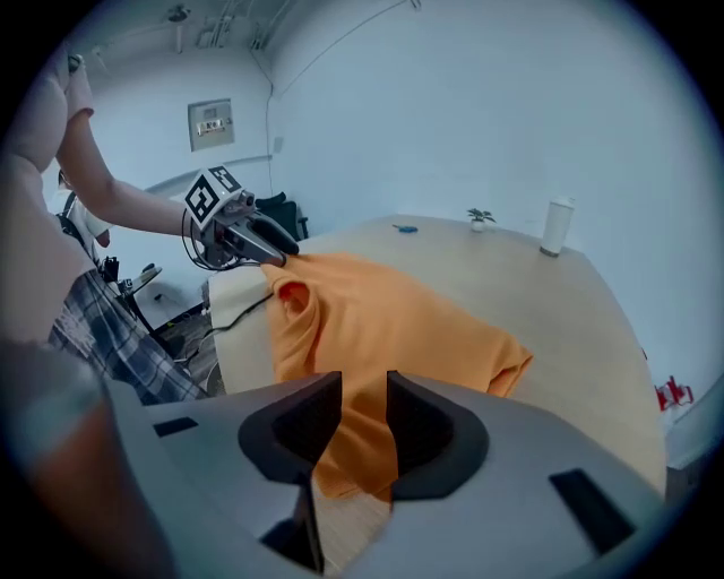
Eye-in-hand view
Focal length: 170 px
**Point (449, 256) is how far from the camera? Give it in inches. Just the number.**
16.1

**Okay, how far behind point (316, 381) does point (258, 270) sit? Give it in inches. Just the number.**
13.1

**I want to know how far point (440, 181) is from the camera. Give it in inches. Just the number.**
28.7

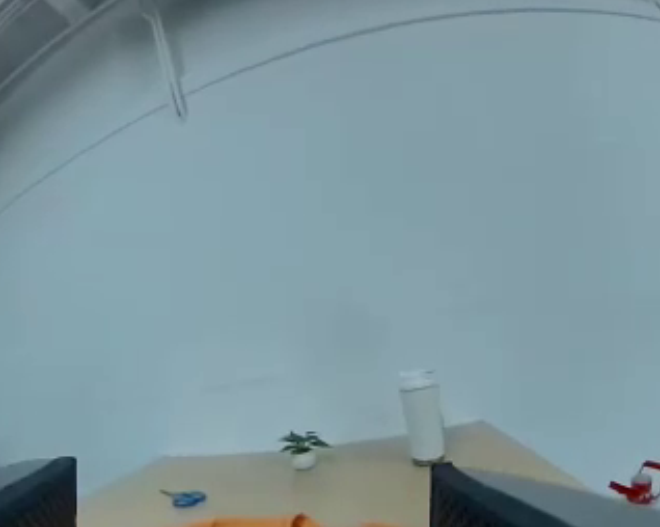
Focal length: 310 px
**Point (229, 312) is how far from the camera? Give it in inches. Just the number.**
36.2

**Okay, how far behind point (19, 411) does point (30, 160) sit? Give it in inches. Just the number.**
13.1

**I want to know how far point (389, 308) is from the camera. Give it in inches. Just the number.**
35.1

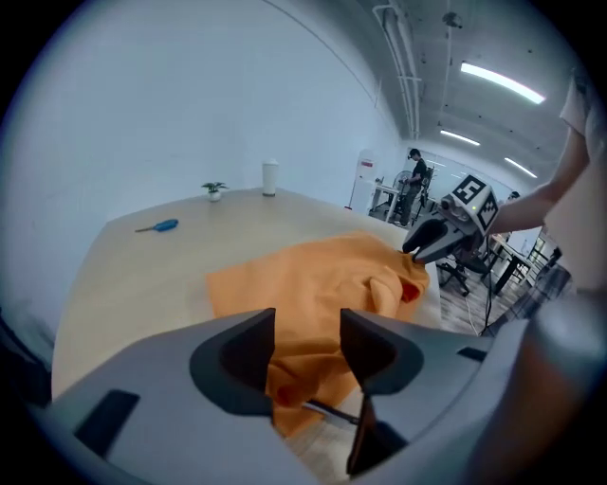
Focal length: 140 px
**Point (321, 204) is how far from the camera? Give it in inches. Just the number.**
28.0

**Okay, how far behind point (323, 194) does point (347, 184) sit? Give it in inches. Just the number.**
14.0

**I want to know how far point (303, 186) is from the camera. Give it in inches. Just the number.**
49.1

